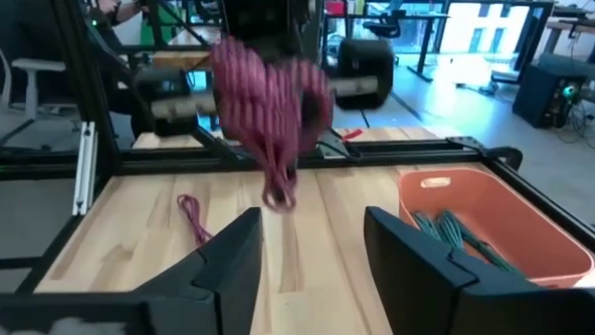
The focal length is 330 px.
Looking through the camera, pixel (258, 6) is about 21 centimeters away.
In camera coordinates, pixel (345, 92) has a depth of 25 centimeters.
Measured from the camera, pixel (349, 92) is 25 centimeters away.
